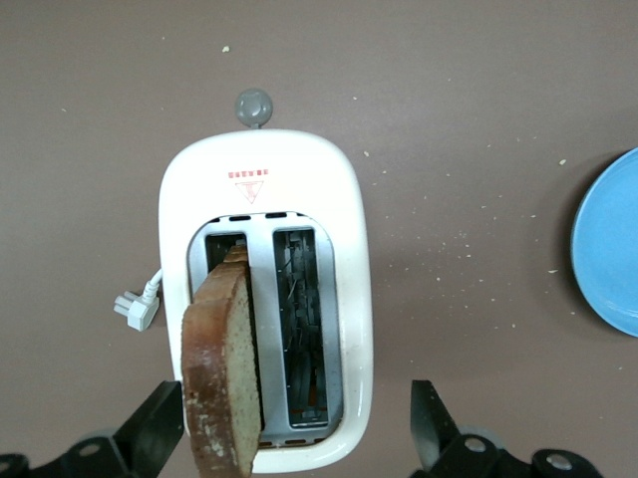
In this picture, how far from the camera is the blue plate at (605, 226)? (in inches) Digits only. 15.1
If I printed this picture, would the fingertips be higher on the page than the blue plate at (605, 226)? no
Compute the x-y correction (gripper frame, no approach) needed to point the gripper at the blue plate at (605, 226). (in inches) right: 11.5, up: 2.3
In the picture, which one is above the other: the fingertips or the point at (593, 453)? the fingertips
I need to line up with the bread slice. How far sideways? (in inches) left: 1.4
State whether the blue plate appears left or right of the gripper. right
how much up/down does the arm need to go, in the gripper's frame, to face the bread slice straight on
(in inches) up: 0.6
